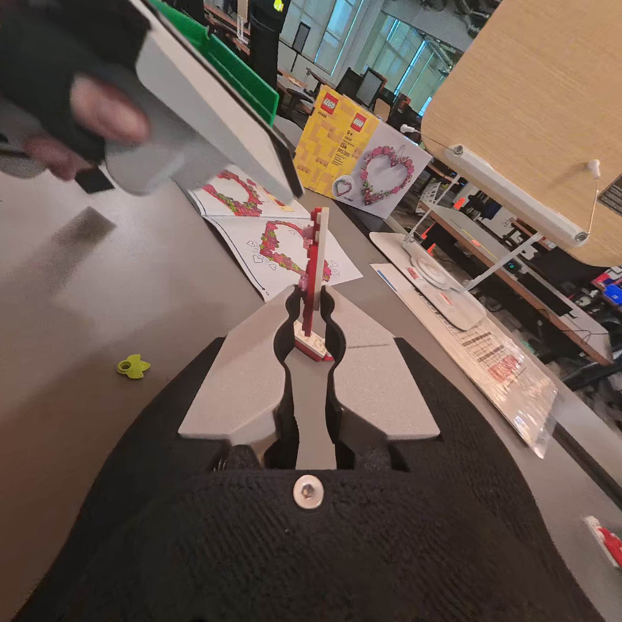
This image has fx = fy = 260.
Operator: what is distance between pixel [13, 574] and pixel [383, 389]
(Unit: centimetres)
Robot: roughly 14.3 centimetres
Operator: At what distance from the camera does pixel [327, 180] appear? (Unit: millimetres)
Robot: roughly 467 millimetres
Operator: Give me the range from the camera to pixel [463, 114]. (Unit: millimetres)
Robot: roughly 356 millimetres
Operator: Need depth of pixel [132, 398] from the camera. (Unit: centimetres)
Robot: roughly 14.1 centimetres
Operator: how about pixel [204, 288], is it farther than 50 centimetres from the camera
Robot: no
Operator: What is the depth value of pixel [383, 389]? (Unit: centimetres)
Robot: roughly 7.5 centimetres
